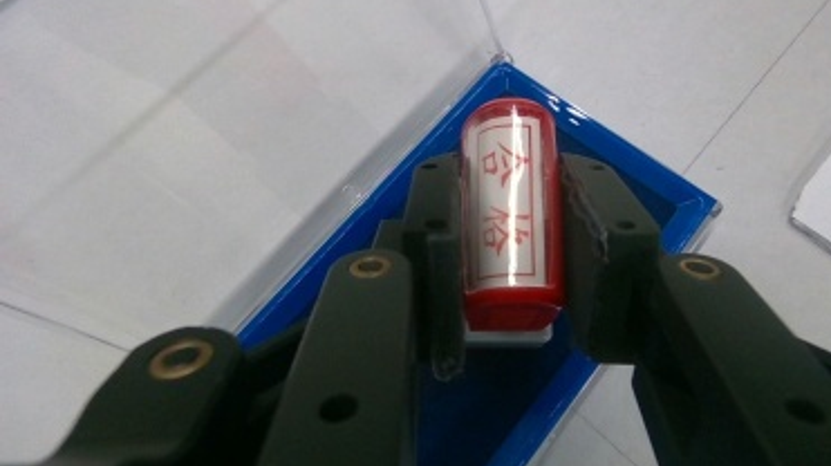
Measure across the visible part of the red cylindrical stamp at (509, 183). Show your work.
Physical span ≈ 5.2 cm
Endpoints: (506, 99), (516, 336)
Apparent span = √((516 - 506)² + (336 - 99)²) = 237 px
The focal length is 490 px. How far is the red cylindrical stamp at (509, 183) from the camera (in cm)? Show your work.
Depth = focal length × physical span / apparent span = 490 × 5.2 / 237 = 10.8 cm
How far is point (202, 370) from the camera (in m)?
0.06
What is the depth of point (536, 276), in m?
0.10
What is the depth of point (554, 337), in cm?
13.5
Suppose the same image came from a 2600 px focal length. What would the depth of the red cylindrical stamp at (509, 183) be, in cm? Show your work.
Depth = focal length × physical span / apparent span = 2600 × 5.2 / 237 = 57.0 cm
